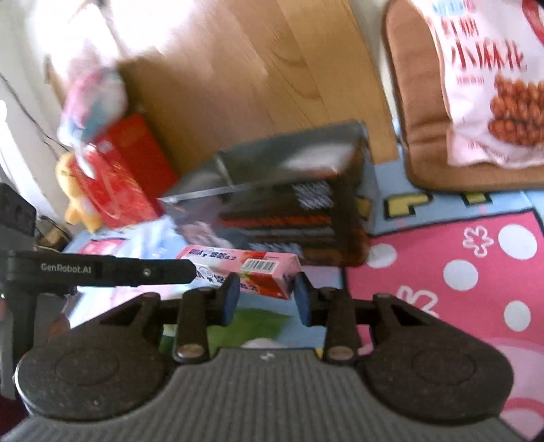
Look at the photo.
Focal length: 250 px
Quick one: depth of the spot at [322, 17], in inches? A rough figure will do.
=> 10in.
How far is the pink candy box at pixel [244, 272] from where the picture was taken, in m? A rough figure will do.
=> 0.13m.
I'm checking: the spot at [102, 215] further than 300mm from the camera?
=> Yep.
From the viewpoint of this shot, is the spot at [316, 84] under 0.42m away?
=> Yep.
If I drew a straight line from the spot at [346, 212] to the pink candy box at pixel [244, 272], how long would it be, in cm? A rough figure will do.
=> 8cm.
